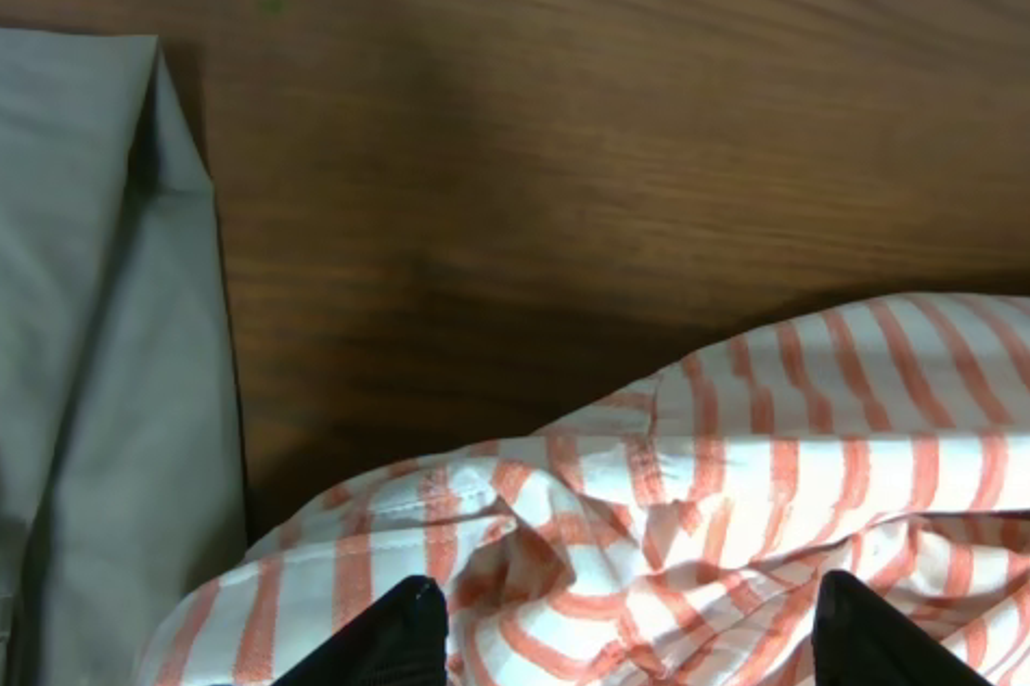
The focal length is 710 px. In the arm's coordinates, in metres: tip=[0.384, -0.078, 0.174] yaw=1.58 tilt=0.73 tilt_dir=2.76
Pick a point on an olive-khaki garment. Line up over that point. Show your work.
Olive-khaki garment: pixel (46, 359)
Where the gripper would land: (480, 552)
Offset right in the image ≈ -0.124 m
Offset up in the image ≈ 0.053 m
Image right, in the arm's axes = (cos(yaw), sin(yaw)) = (cos(1.58), sin(1.58)) = (-0.009, 1.000)
Image up, in the arm's axes = (-sin(yaw), cos(yaw)) = (-1.000, -0.009)
Move = offset right × image right + offset up × image up = -0.124 × (-0.009, 1.000) + 0.053 × (-1.000, -0.009) = (-0.052, -0.124) m
Goal = tip + move = (0.384, -0.078) + (-0.052, -0.124) = (0.332, -0.202) m
Length of the move = √((-0.052)² + (-0.124)²) = 0.134 m
Lined up before the move (within 0.02 m)? 0.134 ≥ 0.02, so no
